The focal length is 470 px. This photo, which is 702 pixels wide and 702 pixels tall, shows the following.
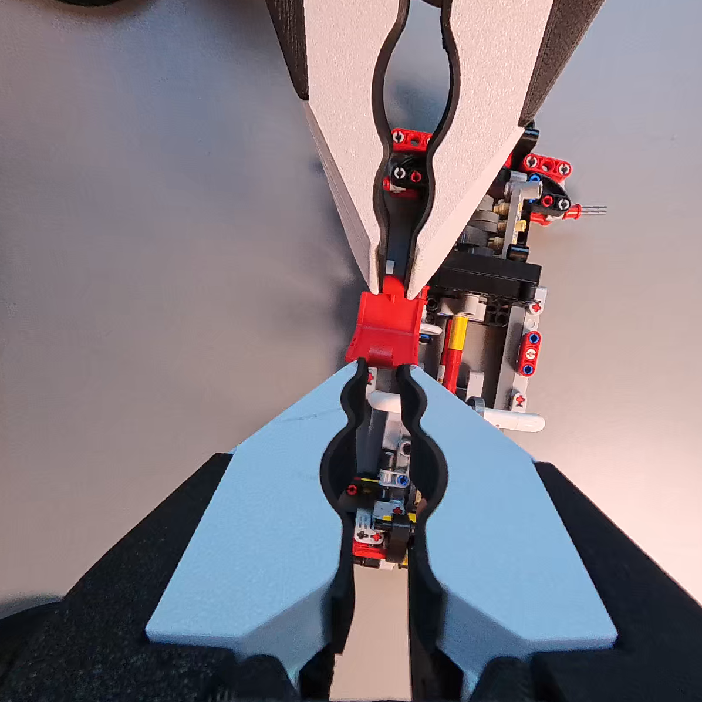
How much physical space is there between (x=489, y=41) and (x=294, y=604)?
140mm

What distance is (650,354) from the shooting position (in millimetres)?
255

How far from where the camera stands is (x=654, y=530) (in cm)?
25.1

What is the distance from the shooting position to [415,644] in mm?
243

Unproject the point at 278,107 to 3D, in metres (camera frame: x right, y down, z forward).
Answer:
(-0.034, -0.120, 0.266)

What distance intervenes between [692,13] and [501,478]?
1.000 ft

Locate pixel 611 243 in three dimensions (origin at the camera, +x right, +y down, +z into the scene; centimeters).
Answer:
(14.4, -5.6, 25.8)

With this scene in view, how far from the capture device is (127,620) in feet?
0.21

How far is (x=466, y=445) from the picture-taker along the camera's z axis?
0.10 metres

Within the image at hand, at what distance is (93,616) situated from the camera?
64 millimetres

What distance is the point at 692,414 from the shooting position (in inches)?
9.94

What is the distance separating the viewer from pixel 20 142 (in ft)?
0.88

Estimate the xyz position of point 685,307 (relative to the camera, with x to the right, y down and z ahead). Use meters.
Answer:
(0.189, -0.022, 0.255)

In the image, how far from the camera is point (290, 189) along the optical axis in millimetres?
264

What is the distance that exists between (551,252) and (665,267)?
0.214 ft
